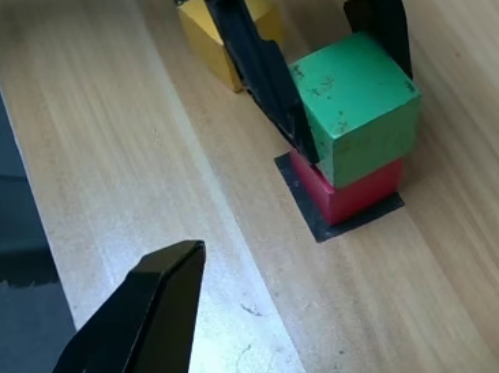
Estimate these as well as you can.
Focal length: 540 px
**Question:** which one closer to camera, the small matte green cube near [371, 138] or the small matte red cube near [355, 195]? Return JSON.
**Answer:** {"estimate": "small matte green cube"}

**Question:** Quick check: width of the small matte green cube near [371, 138], in centimetres? Return JSON.
**Answer:** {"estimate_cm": 4.3}

